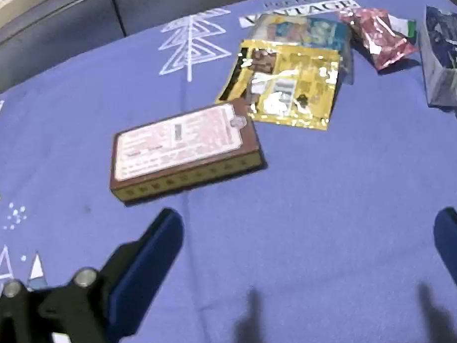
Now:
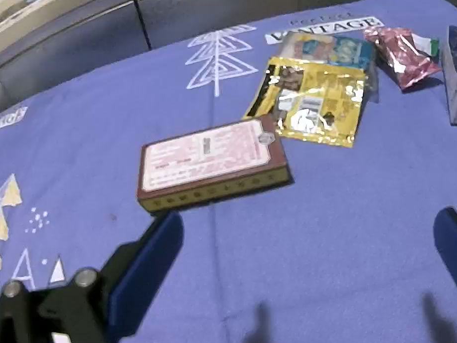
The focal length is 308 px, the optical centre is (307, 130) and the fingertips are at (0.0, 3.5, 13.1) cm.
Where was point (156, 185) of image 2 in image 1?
[128, 174]
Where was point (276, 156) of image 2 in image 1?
[248, 141]
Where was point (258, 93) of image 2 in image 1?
[231, 77]
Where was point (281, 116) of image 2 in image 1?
[254, 100]
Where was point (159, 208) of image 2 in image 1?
[132, 197]
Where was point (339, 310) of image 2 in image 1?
[316, 297]
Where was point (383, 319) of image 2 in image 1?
[363, 305]
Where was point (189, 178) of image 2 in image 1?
[161, 166]
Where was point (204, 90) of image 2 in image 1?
[176, 75]
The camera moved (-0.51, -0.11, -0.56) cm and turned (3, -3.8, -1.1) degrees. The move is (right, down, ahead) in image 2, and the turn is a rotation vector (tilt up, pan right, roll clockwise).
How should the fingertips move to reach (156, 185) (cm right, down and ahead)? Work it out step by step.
Same point in image 1: (128, 174)
Lens distortion: too large to triangulate
Depth by eye ≈ 21.2 cm
Right of the camera ≈ -11.5 cm
Down from the camera ≈ 4.2 cm
Offset = (right, down, depth) - fingertips = (-11.5, 4.2, 21.2) - (0.0, 3.5, 13.1) = (-11.5, 0.7, 8.1) cm
Between the fingers? no
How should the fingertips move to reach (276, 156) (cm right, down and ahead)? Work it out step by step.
Same point in image 1: (248, 141)
Lens distortion: small
Corrected for the turn = (248, 141) rotated by (-3, 3.8, 1.1) degrees = (268, 156)
Parallax in x = 268 - 276 = -8 px, too small to triangulate
Depth by eye ≈ 22.8 cm
Right of the camera = (x - centre x) · depth / focal length = (276 - 307) · 22.8 / 308 = -2.3 cm
Down from the camera = (y - centre y) · depth / focal length = (156 - 130) · 22.8 / 308 = 1.9 cm
Offset = (right, down, depth) - fingertips = (-2.3, 1.9, 22.8) - (0.0, 3.5, 13.1) = (-2.3, -1.6, 9.7) cm
Between the fingers? no
